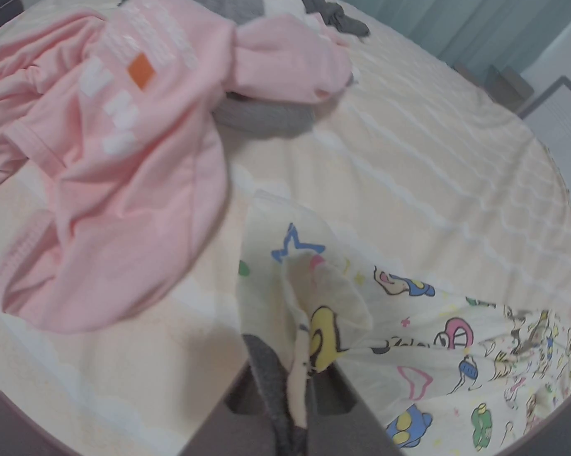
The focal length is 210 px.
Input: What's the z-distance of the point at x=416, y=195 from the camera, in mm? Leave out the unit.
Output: 184
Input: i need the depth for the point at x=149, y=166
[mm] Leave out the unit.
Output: 89
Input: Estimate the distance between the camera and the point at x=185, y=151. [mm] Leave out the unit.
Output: 97
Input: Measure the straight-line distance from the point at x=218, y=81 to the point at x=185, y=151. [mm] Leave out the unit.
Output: 37
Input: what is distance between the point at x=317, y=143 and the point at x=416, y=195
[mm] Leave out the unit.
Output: 107
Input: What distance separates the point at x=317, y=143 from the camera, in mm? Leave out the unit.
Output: 168
